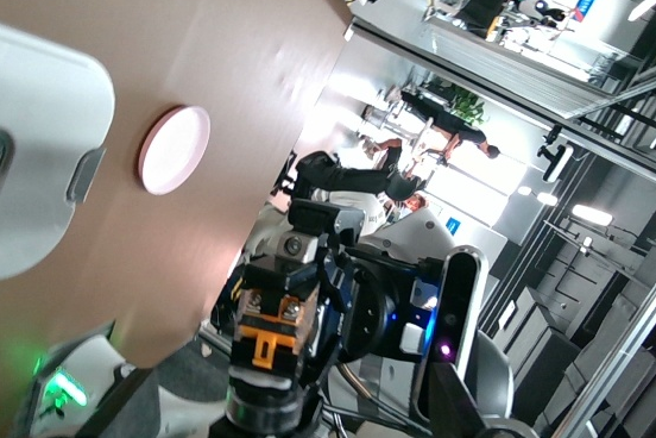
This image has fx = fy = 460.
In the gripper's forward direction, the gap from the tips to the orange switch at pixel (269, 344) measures 5.0 cm.
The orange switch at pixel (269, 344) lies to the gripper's left.
